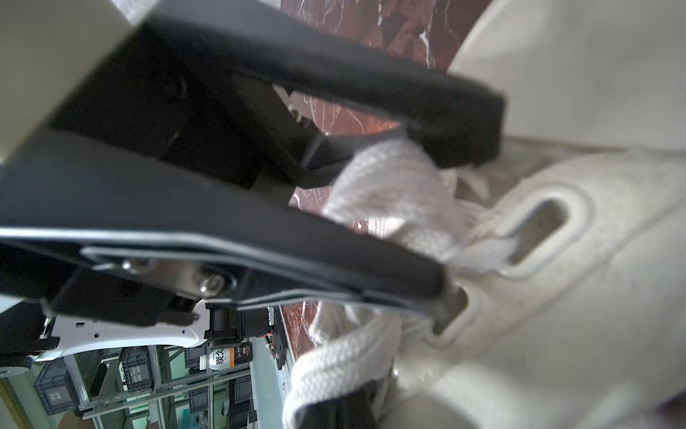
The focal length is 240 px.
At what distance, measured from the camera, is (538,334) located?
5.5 centimetres

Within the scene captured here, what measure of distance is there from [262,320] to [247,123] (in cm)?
50.0

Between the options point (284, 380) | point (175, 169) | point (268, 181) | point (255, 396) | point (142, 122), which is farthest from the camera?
point (255, 396)

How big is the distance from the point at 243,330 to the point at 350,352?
0.495 m

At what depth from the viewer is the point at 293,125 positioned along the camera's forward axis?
0.276ft

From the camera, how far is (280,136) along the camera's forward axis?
0.080 metres

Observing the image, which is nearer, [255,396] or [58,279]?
[58,279]

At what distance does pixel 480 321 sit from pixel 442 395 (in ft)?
0.079

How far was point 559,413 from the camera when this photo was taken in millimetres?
56

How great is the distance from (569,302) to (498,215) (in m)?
0.022

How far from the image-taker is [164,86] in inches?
2.49

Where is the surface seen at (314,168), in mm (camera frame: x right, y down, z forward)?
(-7, -16, 88)

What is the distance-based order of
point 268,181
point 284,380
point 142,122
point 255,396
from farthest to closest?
point 255,396
point 284,380
point 268,181
point 142,122

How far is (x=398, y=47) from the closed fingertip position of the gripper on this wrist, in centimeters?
19.1

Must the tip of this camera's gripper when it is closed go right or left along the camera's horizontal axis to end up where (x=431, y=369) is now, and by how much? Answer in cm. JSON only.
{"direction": "right", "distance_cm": 2.9}

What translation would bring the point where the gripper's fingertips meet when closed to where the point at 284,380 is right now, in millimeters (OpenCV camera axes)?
(-92, 237, 357)

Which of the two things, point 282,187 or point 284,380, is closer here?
point 282,187

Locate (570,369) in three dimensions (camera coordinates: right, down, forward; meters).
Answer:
(0.052, 0.032, 0.053)

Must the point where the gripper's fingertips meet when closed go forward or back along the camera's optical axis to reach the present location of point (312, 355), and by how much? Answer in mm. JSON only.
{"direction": "back", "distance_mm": 25}

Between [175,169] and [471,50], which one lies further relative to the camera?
[471,50]

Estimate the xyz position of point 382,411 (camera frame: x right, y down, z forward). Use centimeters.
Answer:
(1.5, 5.7, 7.6)

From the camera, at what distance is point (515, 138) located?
6.0cm

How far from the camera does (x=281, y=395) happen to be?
1.548 ft

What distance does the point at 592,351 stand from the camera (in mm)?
51

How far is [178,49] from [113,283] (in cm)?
7.0

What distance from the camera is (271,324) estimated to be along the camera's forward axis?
0.505m
